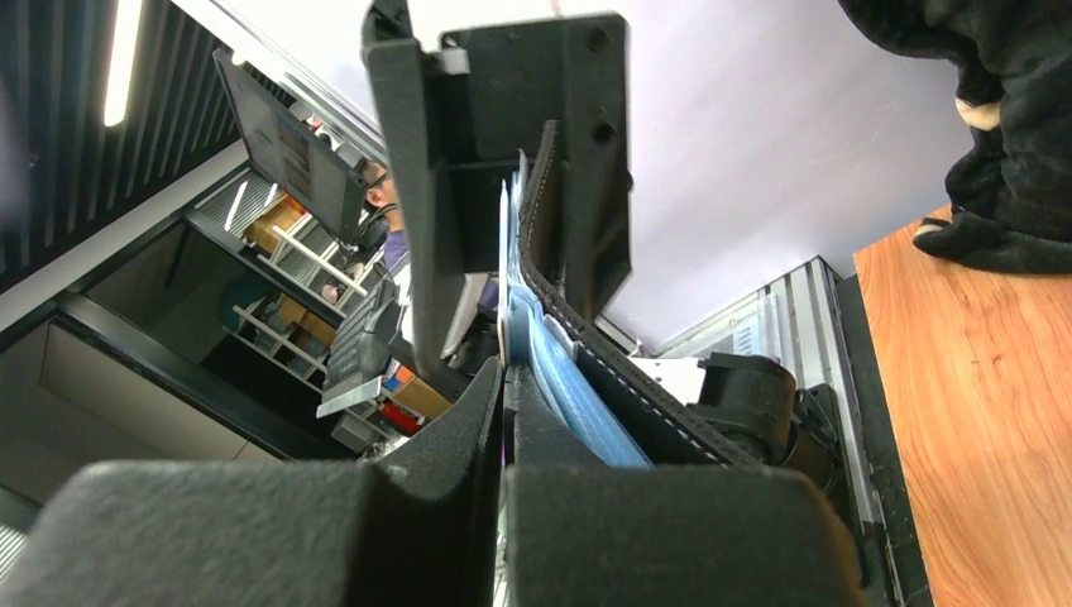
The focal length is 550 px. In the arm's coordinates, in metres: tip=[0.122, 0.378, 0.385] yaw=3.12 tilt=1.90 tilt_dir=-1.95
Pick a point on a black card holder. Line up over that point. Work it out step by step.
Black card holder: pixel (675, 436)
Spot straight below the gripper: below the picture
Error right in the picture ~ 0.032 m
Error up in the picture ~ -0.045 m (as if seen from straight overhead; perspective puts the point's pixel above the landing spot)
Picture right, in the arm's axes = (cos(yaw), sin(yaw)) = (cos(3.12), sin(3.12)) = (-1.000, 0.022)
Picture up, in the arm's axes = (-sin(yaw), cos(yaw)) = (-0.022, -1.000)
Move = error right * picture right + error up * picture up = 0.032 * (-1.000, 0.022) + (-0.045) * (-0.022, -1.000) = (-0.031, 0.046) m
Goal = tip + move = (0.122, 0.378) + (-0.031, 0.046) = (0.091, 0.424) m
Length of the move = sqrt((-0.031)**2 + 0.046**2) = 0.055 m
Lined up already (within 0.02 m)? 0.055 >= 0.02, so no
